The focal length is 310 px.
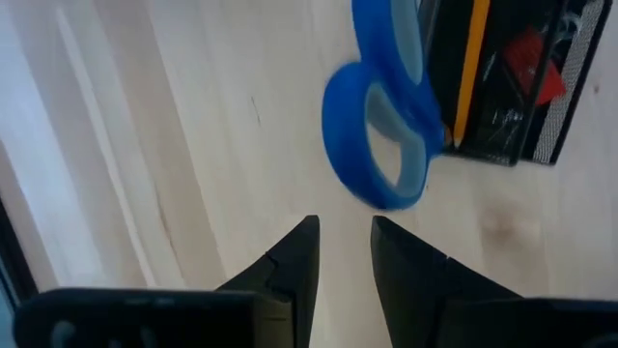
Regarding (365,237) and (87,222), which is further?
(87,222)

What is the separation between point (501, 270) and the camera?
26.2 cm

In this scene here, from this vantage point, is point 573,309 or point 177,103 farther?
point 177,103

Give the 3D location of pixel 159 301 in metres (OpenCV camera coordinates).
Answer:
(-0.017, 0.014, 0.034)

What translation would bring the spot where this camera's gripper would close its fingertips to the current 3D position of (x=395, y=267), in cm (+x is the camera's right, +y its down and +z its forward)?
(1.1, 0.4, -3.0)

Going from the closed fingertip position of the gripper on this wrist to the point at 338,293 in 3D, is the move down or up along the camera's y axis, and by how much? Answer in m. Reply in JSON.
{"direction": "down", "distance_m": 0.089}

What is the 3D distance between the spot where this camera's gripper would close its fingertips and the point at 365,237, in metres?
0.175

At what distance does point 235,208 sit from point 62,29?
233 millimetres

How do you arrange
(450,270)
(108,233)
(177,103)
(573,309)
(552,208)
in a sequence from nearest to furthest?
(573,309)
(450,270)
(552,208)
(177,103)
(108,233)

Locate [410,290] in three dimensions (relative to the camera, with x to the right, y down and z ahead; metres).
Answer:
(0.023, 0.026, 0.071)

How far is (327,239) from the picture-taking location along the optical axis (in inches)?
11.17

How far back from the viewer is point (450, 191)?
10.14 inches

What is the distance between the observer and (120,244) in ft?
1.062

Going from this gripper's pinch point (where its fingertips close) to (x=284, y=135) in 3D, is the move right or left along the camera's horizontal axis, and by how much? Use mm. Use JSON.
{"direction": "left", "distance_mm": 34}

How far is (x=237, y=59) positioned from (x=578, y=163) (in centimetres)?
28.6

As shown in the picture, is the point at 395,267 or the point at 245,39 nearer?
the point at 395,267

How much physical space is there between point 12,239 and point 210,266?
0.235 meters

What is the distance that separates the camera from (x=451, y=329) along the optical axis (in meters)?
0.055

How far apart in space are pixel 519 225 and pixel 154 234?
13.17 inches

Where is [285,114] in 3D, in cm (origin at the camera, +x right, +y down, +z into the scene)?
(-2.3, -5.4, 27.0)

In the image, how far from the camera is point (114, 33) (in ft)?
0.925

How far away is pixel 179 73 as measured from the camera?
0.279 m

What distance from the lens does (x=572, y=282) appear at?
0.254 m

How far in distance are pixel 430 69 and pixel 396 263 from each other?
0.192 meters

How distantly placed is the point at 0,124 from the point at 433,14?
0.423 meters

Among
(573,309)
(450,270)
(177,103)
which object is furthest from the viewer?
(177,103)

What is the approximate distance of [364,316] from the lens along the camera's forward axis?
29.1 centimetres
